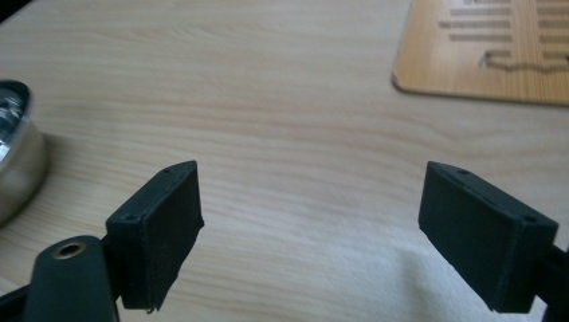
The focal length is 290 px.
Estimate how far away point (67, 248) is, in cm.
6.0
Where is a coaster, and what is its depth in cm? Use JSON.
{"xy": [495, 51], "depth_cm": 17.8}
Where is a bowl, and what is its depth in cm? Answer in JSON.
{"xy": [16, 154], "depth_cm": 17.3}
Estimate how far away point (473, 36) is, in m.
0.190
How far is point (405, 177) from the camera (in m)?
0.147
